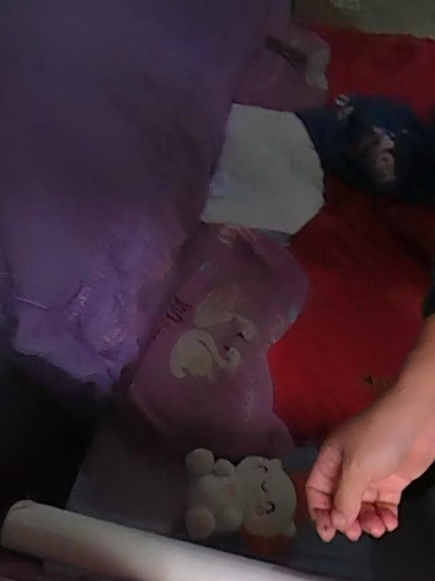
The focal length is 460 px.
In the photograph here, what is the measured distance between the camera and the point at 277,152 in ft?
4.59

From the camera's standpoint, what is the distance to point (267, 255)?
1.17 meters

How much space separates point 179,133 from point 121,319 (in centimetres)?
56.1

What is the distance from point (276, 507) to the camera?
82.3cm

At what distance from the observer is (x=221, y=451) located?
896 millimetres

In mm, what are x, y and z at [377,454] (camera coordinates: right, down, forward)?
(116, 119, 332)

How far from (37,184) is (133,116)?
206mm

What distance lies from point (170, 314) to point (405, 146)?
847mm

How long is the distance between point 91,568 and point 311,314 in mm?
835

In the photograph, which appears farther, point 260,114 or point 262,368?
point 260,114

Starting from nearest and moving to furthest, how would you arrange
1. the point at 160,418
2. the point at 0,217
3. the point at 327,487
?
the point at 327,487 < the point at 0,217 < the point at 160,418

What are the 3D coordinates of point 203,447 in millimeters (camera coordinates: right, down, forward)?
(-28, 307, 892)

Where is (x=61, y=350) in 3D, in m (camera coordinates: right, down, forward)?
(-0.228, 0.088, 0.667)

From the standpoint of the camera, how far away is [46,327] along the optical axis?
0.65 metres

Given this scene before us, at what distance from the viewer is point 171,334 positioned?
1.00m

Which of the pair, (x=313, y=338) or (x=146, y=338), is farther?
(x=313, y=338)

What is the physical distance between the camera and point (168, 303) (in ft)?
3.37

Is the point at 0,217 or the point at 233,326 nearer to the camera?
the point at 0,217

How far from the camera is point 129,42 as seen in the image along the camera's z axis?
63.8cm

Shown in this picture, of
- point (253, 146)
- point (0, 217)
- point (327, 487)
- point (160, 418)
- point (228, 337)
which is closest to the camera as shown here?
point (327, 487)

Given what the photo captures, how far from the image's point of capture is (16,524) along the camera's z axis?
40.2 centimetres

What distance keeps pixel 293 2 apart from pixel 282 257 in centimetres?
141.6

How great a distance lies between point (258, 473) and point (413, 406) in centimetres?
59.2
